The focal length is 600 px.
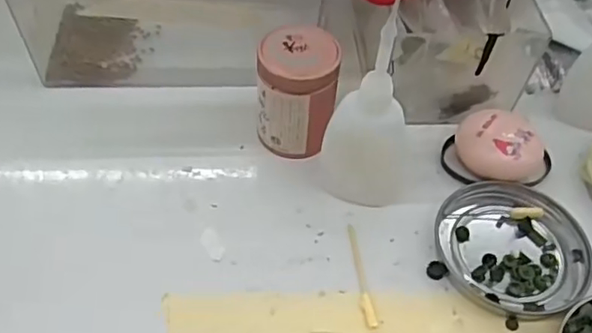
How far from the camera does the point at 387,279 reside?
0.305 metres

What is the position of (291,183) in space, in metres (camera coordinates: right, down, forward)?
(-0.002, 0.010, 0.338)

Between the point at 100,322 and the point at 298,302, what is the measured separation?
0.312ft

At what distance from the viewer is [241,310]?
29.1cm

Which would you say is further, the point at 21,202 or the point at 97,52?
the point at 97,52

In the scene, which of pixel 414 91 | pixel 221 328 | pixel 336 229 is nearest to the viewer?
pixel 221 328

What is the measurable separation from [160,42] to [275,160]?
12.9 centimetres

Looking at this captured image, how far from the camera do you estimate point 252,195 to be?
1.094 feet

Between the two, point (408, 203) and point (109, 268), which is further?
point (408, 203)

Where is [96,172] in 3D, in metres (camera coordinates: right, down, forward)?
(-0.114, 0.004, 0.341)

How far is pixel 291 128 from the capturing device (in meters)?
0.332

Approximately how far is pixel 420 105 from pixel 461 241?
0.092 meters

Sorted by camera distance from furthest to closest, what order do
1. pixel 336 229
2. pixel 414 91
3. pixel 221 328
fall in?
pixel 414 91, pixel 336 229, pixel 221 328

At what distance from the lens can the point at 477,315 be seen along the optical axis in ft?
0.962

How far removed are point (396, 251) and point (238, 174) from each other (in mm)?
99

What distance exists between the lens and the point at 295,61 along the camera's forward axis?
1.017 ft

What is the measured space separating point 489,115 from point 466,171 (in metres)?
0.037

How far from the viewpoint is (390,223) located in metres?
0.327

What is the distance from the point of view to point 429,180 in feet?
1.142

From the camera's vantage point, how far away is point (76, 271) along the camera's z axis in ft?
0.983

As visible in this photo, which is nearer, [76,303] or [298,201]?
[76,303]

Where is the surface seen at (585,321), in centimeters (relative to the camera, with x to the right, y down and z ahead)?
(13.7, 7.3, 28.3)

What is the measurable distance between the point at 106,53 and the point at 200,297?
7.48 inches
